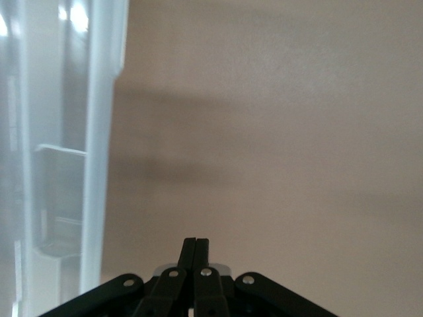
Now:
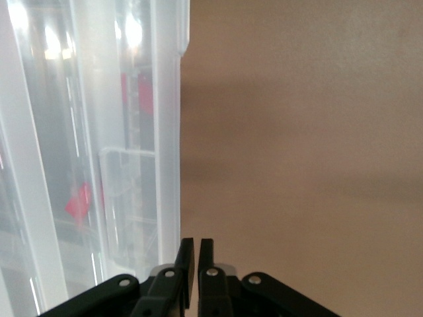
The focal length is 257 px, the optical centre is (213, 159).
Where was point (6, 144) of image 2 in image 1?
out of view
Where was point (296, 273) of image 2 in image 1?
[103, 245]
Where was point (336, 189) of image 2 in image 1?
[126, 166]
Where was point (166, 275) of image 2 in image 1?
on the gripper
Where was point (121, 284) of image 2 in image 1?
on the gripper
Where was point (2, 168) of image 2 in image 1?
out of view
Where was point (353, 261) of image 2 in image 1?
[148, 234]
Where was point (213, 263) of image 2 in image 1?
on the gripper
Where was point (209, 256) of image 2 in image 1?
on the gripper
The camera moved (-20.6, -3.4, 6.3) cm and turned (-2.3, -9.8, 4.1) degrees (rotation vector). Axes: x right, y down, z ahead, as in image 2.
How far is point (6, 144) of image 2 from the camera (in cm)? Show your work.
In image 1: out of view, so can't triangulate
Depth ≈ 22.1 cm
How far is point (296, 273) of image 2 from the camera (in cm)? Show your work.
In image 1: (103, 245)
Lens distortion: small
With the camera's turn undone = (103, 245) rotated by (2.3, 9.8, -4.1) degrees = (158, 235)
Disparity in x = 158 - 296 = -138 px
Pixels from centre = 158 - 213 = -55 px
Depth = (focal length × move right - pixels from centre × move ahead) / disparity = (257 × (-20.6) - (-55) × 6.3) / (-138) = (-5294.2 - (-346.5)) / (-138) = -4947.7 / (-138) = 35.9 cm
